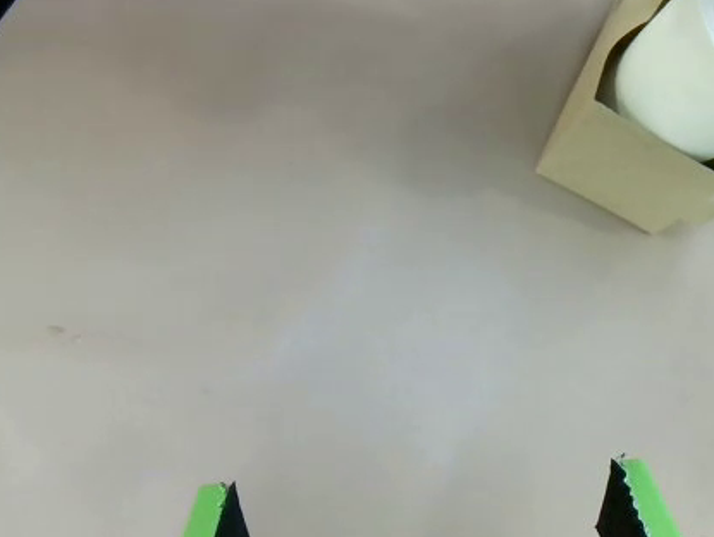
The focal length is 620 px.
Estimate the distance between the camera and the spot at (x=697, y=291). Answer in centimeters. Answer in a sentence.
Answer: In this image, the depth of the spot at (x=697, y=291) is roughly 34.8 cm.
Along the viewing direction, how far away is the spot at (x=704, y=298)? Answer in centimeters. Answer in a sentence.
Answer: The camera depth at the spot at (x=704, y=298) is 34.7 cm.
Depth of the spot at (x=191, y=231) from the viewer? Answer in centimeters. Answer in a sentence.
Answer: From the lens, the spot at (x=191, y=231) is about 34.7 cm away.
